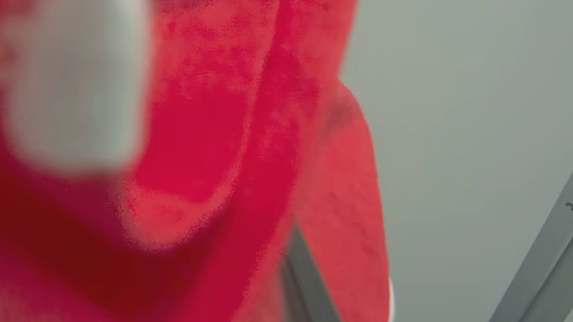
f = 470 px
The camera sees the spot at (503, 94) at a depth of 59.4 centimetres.
In this image, the depth of the spot at (500, 231) is roughly 64.7 centimetres.
Of the two, the spot at (405, 291) and the spot at (533, 86), the one nearest the camera is the spot at (533, 86).
The spot at (538, 309) has a depth from the camera of 67.3 centimetres.
The range from the camera to the spot at (422, 283) is 68.5 centimetres.
The image puts the spot at (540, 174) at a depth of 61.9 centimetres.
Going straight from the spot at (405, 291) to the spot at (500, 231) covers 14.7 centimetres.
